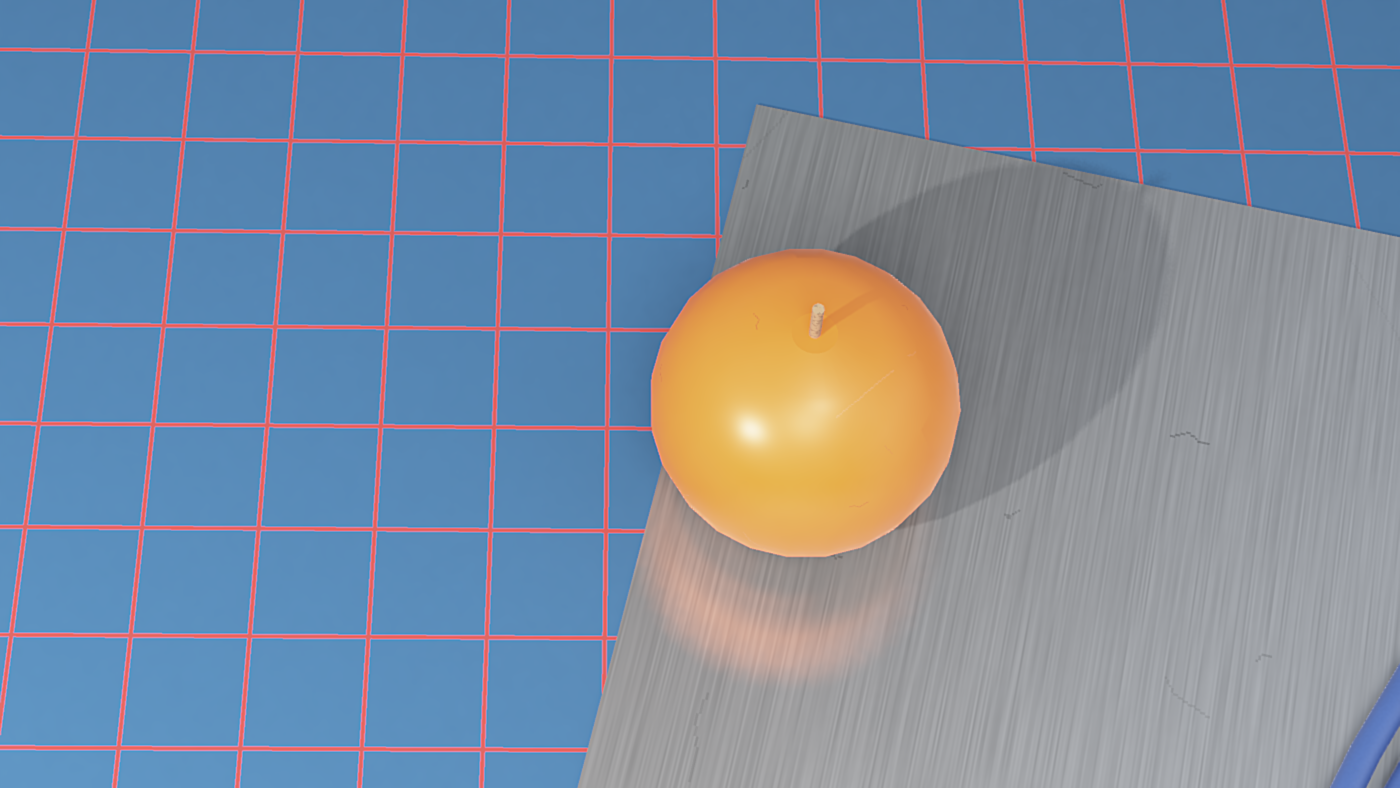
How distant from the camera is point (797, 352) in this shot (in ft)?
1.695

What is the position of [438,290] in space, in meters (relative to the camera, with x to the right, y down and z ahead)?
(-0.062, -0.025, 0.593)

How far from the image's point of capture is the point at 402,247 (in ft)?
1.963

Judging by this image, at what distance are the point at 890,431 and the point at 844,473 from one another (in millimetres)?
13

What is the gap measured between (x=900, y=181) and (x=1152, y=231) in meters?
0.062

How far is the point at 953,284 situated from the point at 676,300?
2.61 inches

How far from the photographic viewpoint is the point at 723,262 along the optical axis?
59.8cm

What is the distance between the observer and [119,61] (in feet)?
2.037

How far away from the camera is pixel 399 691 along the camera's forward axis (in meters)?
0.546

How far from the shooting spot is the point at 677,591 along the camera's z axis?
0.558 metres

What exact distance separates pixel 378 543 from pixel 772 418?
0.103m

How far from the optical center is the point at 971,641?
555 mm

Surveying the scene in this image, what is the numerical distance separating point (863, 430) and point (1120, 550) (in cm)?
8.4

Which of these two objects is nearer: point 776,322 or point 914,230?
point 776,322

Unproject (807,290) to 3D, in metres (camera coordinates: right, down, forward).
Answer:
(0.023, -0.022, 0.525)

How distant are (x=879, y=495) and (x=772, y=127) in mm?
129

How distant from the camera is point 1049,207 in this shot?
60.8 centimetres

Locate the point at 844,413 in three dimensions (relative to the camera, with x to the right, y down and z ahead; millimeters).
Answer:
(30, 4, 515)

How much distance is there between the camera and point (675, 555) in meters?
0.562
